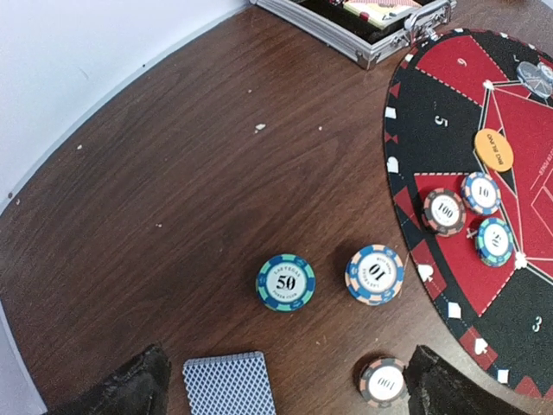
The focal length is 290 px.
camera-to-surface at 401,366 distance (cm) ... 18.3
camera-nearest of the surface at 445,67 and the surface at 406,262 ... surface at 406,262
the surface at 289,120 camera distance (cm) ... 26.1
